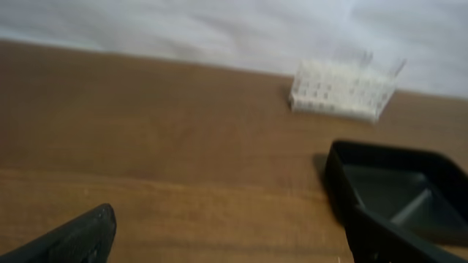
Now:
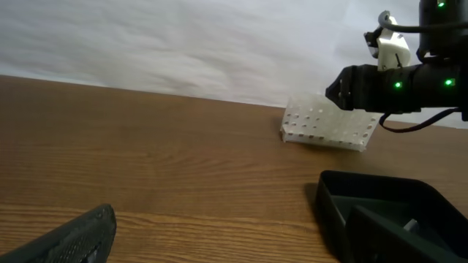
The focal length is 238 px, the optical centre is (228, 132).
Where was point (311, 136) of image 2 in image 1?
[321, 105]
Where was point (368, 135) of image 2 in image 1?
[382, 104]
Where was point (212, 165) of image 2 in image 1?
[217, 133]
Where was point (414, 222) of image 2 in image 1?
[428, 192]
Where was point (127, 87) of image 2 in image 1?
[128, 52]
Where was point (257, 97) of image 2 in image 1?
[264, 64]
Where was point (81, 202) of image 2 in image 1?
[82, 169]
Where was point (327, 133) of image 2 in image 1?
[338, 102]
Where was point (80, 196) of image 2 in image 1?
[81, 163]
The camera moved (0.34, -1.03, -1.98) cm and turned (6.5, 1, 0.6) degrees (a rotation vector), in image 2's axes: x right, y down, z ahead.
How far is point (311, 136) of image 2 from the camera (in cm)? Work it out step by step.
In image 1: (321, 105)
Lens distortion: small
Corrected for the turn = (321, 105) rotated by (-6.5, -1, -0.6) degrees = (316, 131)
Disparity in x = 316 - 311 = 5 px, too small to triangulate
Estimated depth ≈ 49.2 cm
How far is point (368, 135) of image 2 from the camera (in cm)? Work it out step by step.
In image 1: (382, 104)
Lens distortion: small
Corrected for the turn = (382, 104) rotated by (-6.5, -1, -0.6) degrees = (375, 130)
Disparity in x = 375 - 368 = 7 px, too small to triangulate
Estimated depth ≈ 48.9 cm
